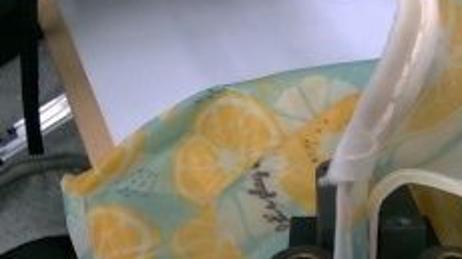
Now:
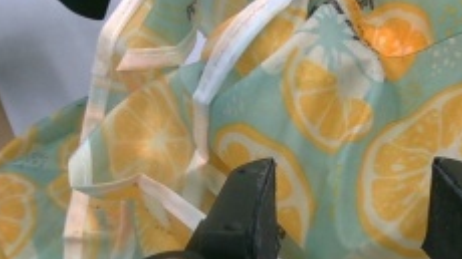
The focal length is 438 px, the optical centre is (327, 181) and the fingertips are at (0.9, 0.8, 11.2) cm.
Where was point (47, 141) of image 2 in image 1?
[155, 149]
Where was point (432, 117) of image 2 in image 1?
out of view
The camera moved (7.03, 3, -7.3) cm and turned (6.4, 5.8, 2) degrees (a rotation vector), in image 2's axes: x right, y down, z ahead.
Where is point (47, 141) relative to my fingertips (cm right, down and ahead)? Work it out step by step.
Same point in image 1: (155, 149)
Lens distortion: small
Without the rotation = (155, 149) rotated by (-6.4, -5.8, -2) degrees = (102, 205)
Parallax in y = 205 - 141 = 64 px
Pixels from centre = 205 - 181 = 24 px
Depth = (focal length × move down - pixels from centre × move ahead) / parallax = (438 × 3 - 24 × (-7.3)) / 64 = (1314 - (-175.2)) / 64 = 1489.2 / 64 = 23.3 cm
Right of the camera ≈ -15.1 cm
Down from the camera ≈ -2.1 cm
From the fingertips = (right, down, depth) - fingertips = (-15.1, -2.1, 23.3) - (0.9, 0.8, 11.2) = (-16.0, -2.9, 12.1) cm
Between the fingers? no
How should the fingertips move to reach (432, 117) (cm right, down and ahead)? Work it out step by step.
Same point in image 1: out of view, so can't triangulate
Depth ≈ 13.0 cm
Right of the camera = (x - centre x) × depth / focal length = (432 - 327) × 13.0 / 438 = 3.1 cm
Down from the camera = (y - centre y) × depth / focal length = (117 - 181) × 13.0 / 438 = -1.9 cm
From the fingertips = (right, down, depth) - fingertips = (3.1, -1.9, 13.0) - (0.9, 0.8, 11.2) = (2.2, -2.7, 1.8) cm
Between the fingers? no
